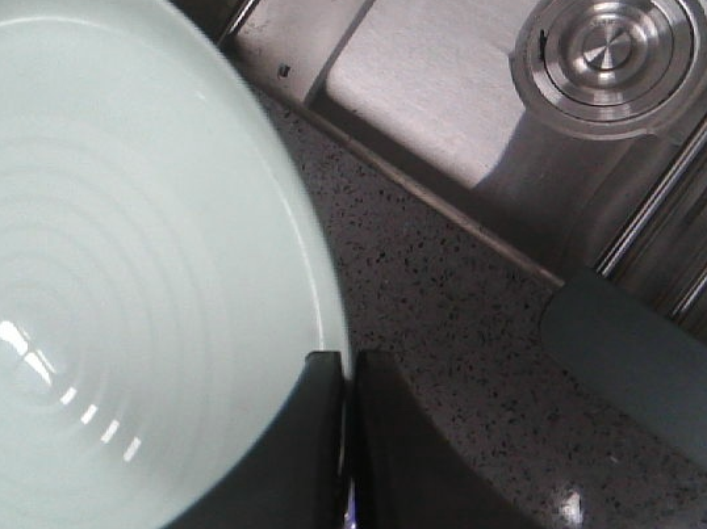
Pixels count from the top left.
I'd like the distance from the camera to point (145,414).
14.3 cm
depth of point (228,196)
13.3 cm
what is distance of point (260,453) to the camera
8.2 cm
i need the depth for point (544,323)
24.7 cm
